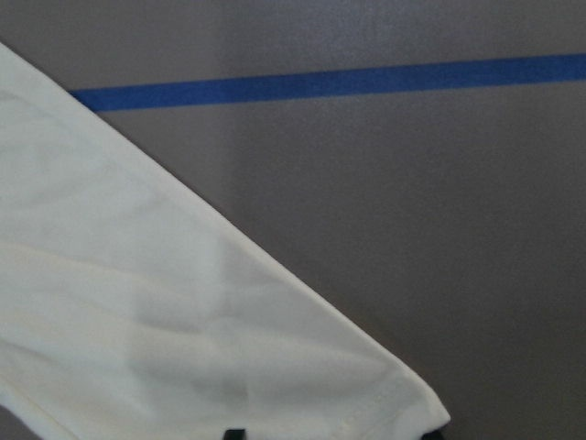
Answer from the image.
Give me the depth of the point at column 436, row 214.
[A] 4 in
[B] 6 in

B

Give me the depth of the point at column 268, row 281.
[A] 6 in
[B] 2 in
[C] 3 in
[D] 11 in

A

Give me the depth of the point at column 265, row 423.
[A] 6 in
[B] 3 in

A

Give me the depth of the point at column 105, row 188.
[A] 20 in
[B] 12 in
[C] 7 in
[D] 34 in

C

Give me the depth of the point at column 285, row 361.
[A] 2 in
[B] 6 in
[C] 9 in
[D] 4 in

B

